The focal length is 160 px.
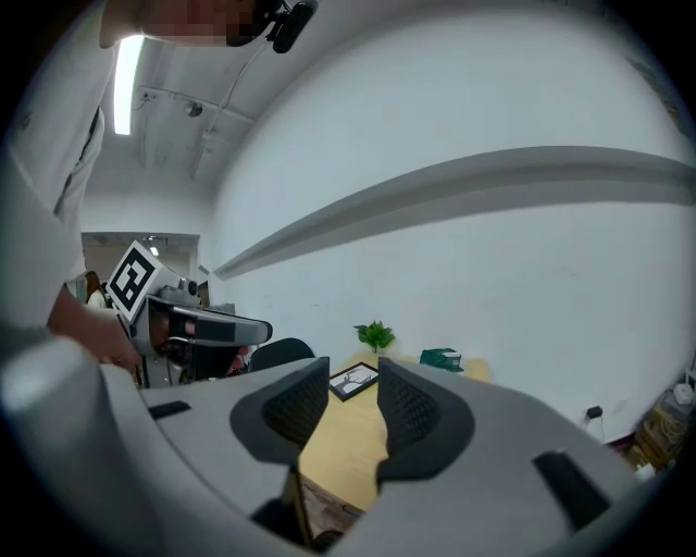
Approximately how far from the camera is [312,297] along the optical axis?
1.071 metres

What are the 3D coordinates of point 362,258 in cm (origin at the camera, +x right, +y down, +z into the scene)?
(6.7, -9.9, 84.5)

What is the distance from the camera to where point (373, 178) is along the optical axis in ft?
2.002

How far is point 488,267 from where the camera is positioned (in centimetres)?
52.7

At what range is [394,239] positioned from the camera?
74.5cm

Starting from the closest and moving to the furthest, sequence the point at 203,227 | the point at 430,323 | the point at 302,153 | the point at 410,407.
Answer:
the point at 410,407 < the point at 430,323 < the point at 302,153 < the point at 203,227

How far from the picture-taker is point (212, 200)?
2441 millimetres

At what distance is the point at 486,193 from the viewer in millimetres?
505

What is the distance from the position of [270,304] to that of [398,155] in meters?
1.446

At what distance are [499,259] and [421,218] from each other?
1.196 feet

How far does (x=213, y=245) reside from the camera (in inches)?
86.32

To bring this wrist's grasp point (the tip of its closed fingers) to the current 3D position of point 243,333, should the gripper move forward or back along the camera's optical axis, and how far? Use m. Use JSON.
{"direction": "forward", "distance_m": 0.034}

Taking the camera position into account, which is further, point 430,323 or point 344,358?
point 344,358

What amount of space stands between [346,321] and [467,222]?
0.771m

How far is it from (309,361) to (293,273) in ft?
3.766

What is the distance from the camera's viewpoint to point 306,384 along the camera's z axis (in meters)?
0.077

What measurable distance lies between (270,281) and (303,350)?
69.6cm

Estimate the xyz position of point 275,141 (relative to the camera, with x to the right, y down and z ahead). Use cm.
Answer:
(-62.3, -114.1, 108.2)

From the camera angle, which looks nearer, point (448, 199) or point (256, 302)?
point (448, 199)

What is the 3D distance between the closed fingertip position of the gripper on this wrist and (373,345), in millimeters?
741

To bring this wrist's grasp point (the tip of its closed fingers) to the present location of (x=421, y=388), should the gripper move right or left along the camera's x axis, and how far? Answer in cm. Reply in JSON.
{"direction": "right", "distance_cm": 4.2}

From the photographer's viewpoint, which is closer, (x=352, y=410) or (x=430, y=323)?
(x=352, y=410)

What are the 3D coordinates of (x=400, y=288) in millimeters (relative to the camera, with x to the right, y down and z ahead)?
(235, 53, 739)

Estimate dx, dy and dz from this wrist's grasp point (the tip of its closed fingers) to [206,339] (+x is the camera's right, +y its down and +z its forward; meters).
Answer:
(-0.133, 0.008, 0.017)

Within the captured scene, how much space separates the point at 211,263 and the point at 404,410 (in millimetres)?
3340

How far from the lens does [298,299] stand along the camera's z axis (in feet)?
3.792

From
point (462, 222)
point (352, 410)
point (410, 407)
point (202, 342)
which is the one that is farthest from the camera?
point (462, 222)
